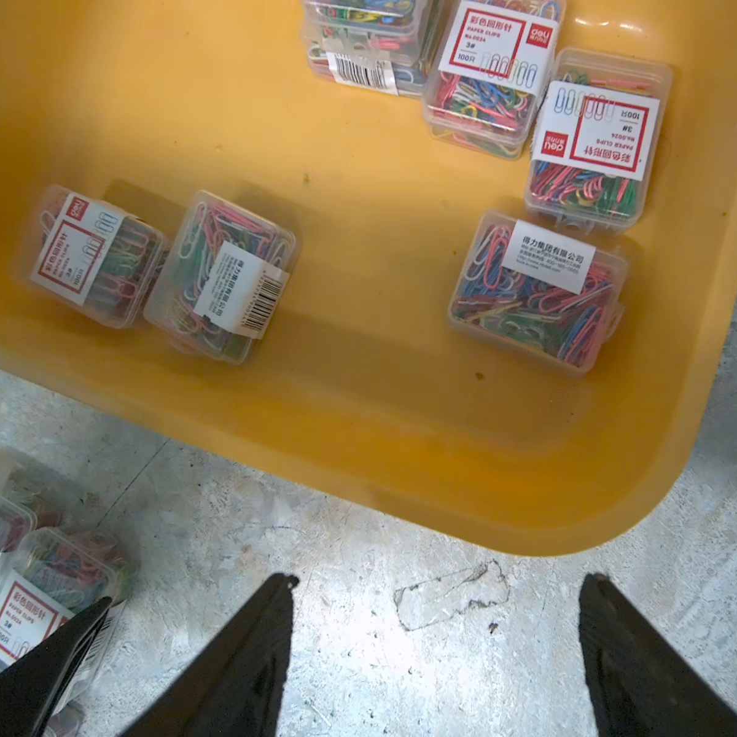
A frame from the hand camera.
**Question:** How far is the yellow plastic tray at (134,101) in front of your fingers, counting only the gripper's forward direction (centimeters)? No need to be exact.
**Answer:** Counting only the direction the gripper points, the yellow plastic tray at (134,101) is ahead of the jaw tips by 21 centimeters.

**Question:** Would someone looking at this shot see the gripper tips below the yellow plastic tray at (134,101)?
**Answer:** Yes.

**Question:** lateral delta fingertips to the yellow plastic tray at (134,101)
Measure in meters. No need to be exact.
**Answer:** Compared with the fingertips, the yellow plastic tray at (134,101) sits off to the side by 0.17 meters to the left.

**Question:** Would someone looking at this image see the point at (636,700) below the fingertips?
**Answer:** Yes.

